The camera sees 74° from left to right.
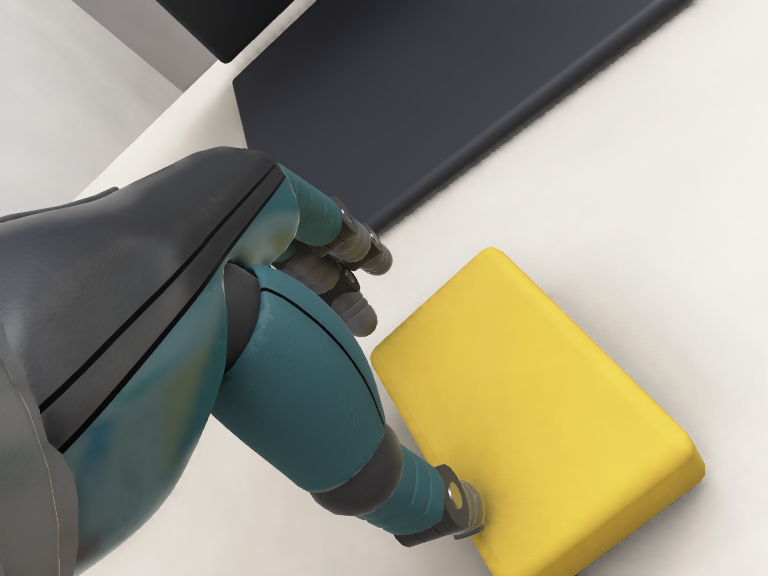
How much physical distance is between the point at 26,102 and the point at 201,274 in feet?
4.026

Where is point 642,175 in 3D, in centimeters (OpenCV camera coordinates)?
(11.6, -5.0, 22.9)

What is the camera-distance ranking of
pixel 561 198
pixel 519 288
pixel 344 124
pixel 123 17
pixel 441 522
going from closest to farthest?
pixel 441 522
pixel 519 288
pixel 561 198
pixel 344 124
pixel 123 17

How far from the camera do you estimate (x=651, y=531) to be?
173mm

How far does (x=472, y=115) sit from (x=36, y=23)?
139.5cm

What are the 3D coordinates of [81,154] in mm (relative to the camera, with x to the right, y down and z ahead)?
(-634, -280, 1073)

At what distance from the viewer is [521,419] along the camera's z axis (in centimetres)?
16.3

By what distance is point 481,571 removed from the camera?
0.649 ft

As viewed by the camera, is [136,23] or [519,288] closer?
[519,288]

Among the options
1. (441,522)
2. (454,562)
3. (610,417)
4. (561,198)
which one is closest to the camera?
(441,522)

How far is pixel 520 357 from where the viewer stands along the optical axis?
17.2 cm

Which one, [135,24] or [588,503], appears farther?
[135,24]

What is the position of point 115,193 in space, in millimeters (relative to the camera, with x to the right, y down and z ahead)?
(-48, -17, 92)

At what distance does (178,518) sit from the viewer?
301mm

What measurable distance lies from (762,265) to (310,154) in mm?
271

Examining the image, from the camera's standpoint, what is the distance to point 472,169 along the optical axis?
286mm

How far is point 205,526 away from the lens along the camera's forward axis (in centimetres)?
28.6

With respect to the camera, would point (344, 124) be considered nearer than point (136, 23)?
Yes

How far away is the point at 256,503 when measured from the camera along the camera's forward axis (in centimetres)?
27.3

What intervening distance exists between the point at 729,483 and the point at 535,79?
8.11 inches

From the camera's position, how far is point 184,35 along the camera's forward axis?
2.121 metres

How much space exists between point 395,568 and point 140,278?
19.4 cm

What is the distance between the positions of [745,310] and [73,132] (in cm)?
125.5
